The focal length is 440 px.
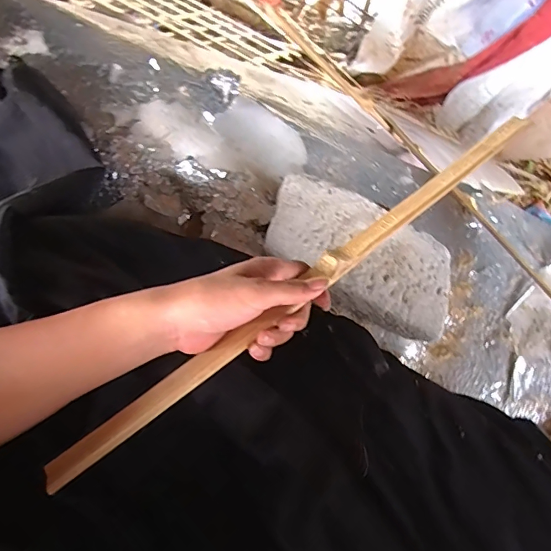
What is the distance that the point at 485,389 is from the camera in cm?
56.1

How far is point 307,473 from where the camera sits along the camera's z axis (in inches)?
14.58

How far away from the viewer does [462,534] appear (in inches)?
13.20

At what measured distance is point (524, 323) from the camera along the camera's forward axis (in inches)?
22.92

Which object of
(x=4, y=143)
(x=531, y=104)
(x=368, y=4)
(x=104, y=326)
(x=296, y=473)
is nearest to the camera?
(x=104, y=326)

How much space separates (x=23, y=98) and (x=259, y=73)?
0.445 meters

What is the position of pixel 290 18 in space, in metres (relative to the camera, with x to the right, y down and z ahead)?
(0.047, -0.801, 1.383)

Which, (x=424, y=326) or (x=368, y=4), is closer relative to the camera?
(x=424, y=326)

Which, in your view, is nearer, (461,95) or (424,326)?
(424,326)

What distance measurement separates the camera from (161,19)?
1.277 meters

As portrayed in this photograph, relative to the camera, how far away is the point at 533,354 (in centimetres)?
57.5

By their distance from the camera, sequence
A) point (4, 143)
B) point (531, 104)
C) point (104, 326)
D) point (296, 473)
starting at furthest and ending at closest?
point (531, 104) → point (4, 143) → point (296, 473) → point (104, 326)

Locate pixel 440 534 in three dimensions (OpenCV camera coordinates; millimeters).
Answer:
(127, 199, 341)

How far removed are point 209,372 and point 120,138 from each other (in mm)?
403

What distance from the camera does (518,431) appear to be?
1.214 ft

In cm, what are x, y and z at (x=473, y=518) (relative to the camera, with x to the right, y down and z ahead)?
(15.0, 18.4, 33.6)

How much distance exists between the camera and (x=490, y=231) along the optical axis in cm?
62.5

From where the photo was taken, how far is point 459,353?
570 millimetres

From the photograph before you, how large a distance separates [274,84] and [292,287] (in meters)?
0.621

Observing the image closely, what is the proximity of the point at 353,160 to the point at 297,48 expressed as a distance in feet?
2.766

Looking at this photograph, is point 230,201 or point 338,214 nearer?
point 338,214

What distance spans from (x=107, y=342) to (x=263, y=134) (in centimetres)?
41.6

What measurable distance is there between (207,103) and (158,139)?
94 millimetres
